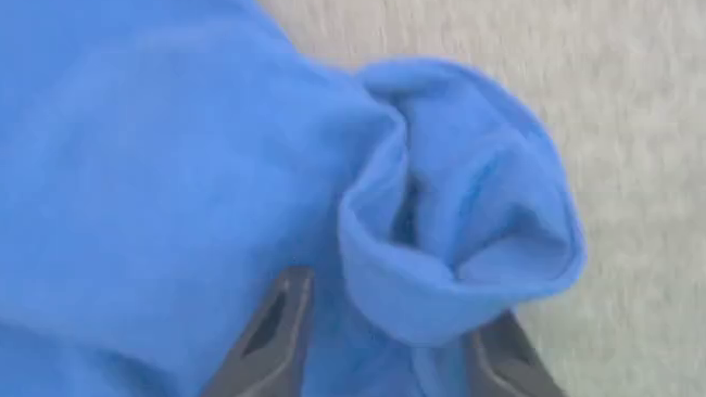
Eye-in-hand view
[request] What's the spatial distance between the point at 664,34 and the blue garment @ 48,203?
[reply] 15.0 centimeters
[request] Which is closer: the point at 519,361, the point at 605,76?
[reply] The point at 519,361
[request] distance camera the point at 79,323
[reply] 11.9 centimeters
